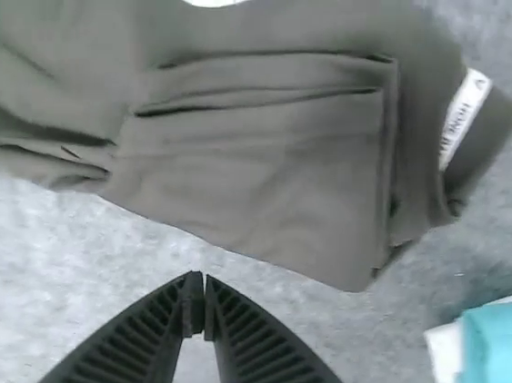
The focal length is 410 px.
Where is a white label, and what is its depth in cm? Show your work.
Pixel: (462, 112)
Edge pixels: (446, 115), (469, 127)
Size in the image = √((469 − 446)² + (127 − 115)²) = 26 px
Real size ≈ 1.2 cm
Distance = focal length × real size / size in the image = 410 × 1.2 / 26 = 18.9 cm
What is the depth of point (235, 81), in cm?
19.0
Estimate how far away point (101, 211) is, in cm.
21.4
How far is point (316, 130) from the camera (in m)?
0.198
